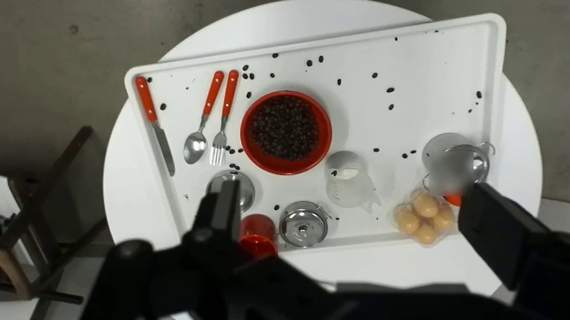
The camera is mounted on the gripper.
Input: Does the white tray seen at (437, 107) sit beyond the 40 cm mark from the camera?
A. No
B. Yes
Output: B
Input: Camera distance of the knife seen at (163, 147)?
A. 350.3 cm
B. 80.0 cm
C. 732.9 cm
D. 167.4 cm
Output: B
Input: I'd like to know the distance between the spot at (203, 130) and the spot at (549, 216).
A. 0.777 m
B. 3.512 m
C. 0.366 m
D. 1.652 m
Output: D
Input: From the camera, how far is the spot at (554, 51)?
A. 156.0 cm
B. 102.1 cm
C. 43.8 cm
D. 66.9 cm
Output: A
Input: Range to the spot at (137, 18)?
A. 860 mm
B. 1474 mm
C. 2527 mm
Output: B
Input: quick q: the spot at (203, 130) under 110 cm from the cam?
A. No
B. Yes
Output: B
